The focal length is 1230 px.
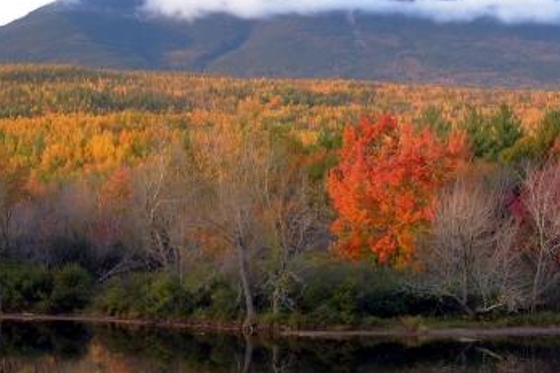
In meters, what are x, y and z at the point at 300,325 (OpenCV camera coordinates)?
(0.85, 5.90, 52.12)

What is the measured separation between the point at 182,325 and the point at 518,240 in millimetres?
15668

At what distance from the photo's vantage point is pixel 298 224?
53.0 meters

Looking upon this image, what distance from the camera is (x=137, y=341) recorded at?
164ft

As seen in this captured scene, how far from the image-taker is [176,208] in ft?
191

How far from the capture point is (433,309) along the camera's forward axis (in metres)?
53.8

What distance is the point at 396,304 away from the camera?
175 ft

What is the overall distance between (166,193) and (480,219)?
17158 mm

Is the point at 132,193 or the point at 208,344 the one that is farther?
the point at 132,193

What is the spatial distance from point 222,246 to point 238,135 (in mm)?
20654

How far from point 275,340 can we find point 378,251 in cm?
797

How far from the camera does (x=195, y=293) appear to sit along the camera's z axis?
179 ft

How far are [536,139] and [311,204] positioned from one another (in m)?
13.2

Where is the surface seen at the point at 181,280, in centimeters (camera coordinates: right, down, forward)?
(-443, 423, 5555)

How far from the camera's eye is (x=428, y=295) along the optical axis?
53060 millimetres

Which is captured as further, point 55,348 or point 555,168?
point 555,168

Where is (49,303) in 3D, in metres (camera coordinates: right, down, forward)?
(-10.79, 5.47, 58.29)

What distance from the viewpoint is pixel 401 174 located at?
5587 cm

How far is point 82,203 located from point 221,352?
22.9 m

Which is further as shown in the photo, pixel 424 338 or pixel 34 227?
pixel 34 227

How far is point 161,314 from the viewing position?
2180 inches
